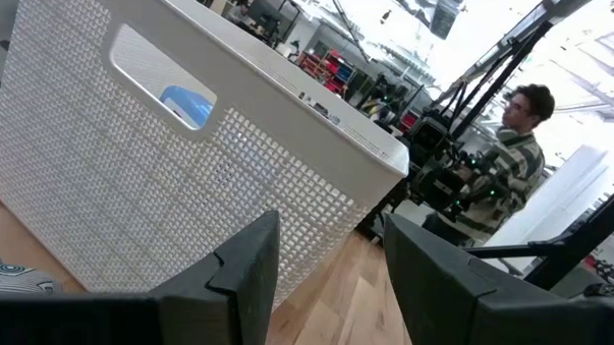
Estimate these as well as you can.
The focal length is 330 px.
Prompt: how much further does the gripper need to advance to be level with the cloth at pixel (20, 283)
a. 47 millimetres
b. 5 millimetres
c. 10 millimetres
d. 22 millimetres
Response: a

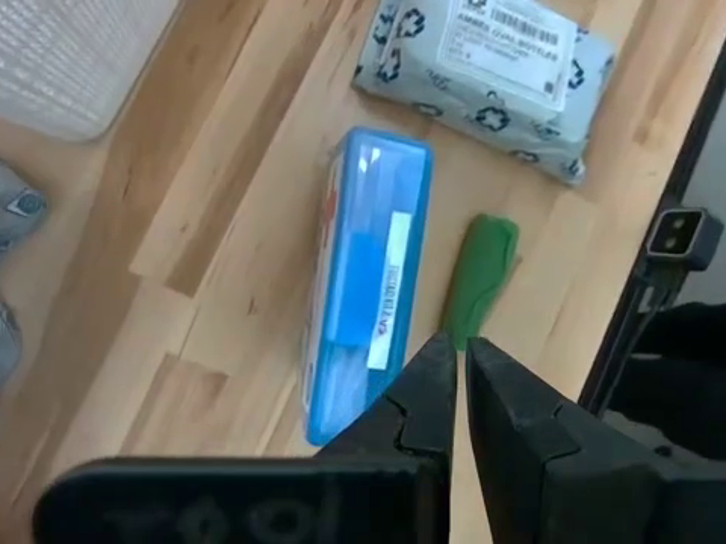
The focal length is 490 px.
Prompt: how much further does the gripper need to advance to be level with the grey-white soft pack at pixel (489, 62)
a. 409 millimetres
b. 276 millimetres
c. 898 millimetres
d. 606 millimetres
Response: b

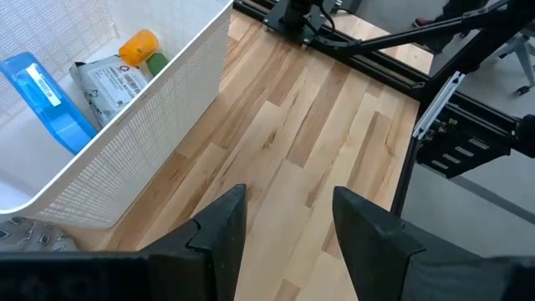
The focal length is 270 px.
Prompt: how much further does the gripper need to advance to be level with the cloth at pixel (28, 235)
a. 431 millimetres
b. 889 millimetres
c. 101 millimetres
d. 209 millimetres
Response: d

